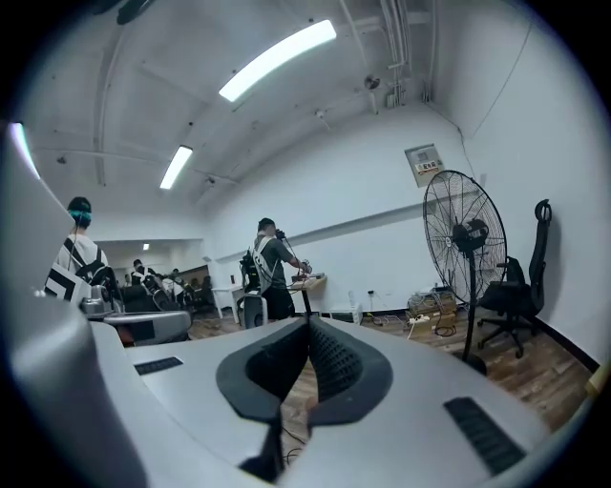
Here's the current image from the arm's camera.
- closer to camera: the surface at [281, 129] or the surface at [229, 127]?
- the surface at [229, 127]
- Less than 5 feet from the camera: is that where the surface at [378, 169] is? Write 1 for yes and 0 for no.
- 0
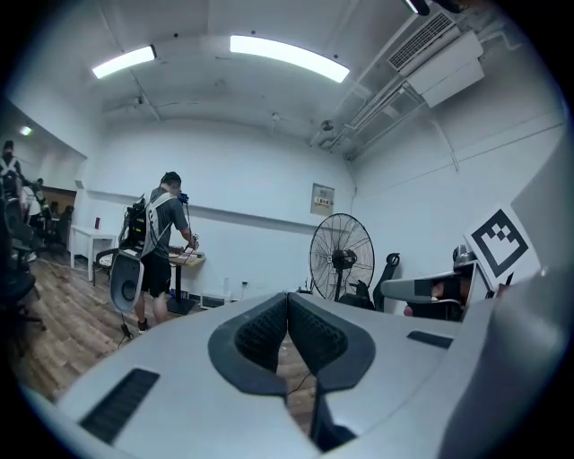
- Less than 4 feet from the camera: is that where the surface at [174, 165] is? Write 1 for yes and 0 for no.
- 0
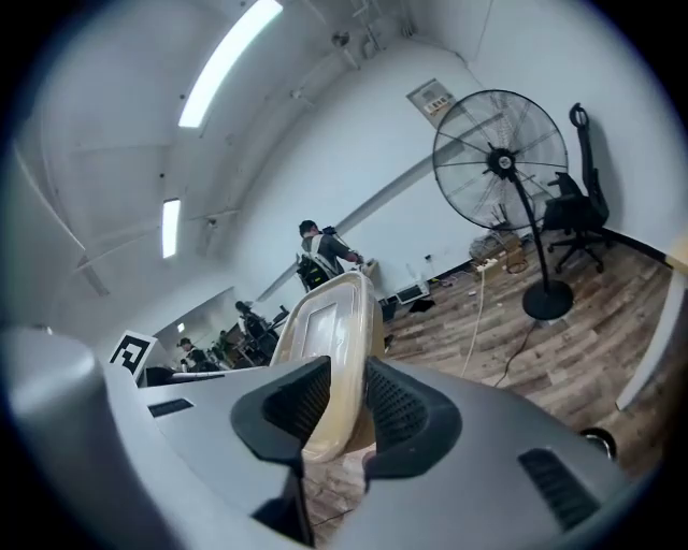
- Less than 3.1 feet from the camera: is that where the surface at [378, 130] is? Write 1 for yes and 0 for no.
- 0
